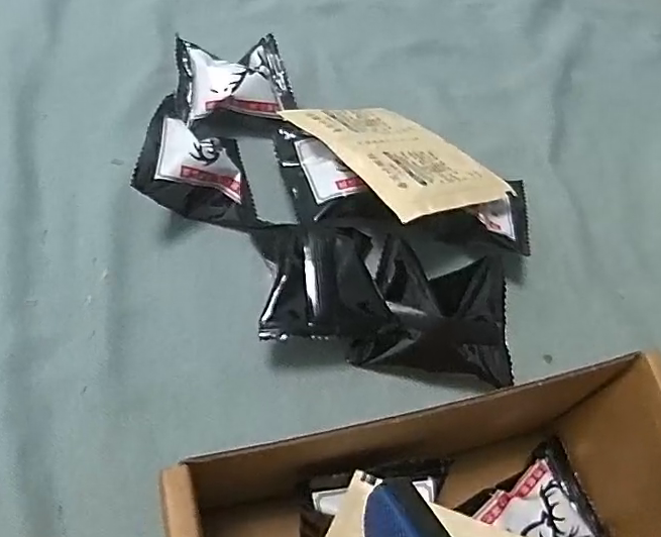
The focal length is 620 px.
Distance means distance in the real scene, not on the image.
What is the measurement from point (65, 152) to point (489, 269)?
20.8 centimetres

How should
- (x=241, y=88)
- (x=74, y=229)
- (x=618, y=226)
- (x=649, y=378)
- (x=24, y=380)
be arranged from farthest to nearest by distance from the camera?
(x=618, y=226) → (x=241, y=88) → (x=74, y=229) → (x=24, y=380) → (x=649, y=378)

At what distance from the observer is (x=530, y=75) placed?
1.263ft

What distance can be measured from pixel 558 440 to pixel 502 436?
0.030 m

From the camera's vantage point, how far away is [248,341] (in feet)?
0.826

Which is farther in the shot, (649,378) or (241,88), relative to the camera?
(241,88)

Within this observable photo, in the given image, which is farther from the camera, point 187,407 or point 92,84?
point 92,84

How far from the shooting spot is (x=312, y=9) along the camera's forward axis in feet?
1.257

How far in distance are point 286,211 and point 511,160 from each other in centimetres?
13.6

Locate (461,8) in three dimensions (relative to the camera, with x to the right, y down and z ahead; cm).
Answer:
(10.3, -18.3, 41.5)

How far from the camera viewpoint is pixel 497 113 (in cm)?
35.6

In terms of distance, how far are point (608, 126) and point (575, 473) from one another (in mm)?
235

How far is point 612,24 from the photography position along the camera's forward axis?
1.490 ft

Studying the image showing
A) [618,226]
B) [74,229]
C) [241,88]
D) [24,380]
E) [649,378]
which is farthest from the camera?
[618,226]

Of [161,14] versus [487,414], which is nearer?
[487,414]

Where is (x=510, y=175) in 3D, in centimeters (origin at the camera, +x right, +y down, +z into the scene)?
(10.0, -5.1, 33.1)

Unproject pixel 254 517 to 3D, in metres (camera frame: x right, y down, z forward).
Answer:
(-0.025, 0.091, 0.217)

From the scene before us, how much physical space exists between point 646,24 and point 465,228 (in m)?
0.356

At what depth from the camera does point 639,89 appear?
16.11 inches

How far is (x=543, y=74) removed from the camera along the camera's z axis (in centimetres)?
38.9

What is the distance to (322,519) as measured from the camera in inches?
7.51

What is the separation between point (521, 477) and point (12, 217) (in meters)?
0.250

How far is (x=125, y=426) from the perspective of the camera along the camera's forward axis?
0.728 feet
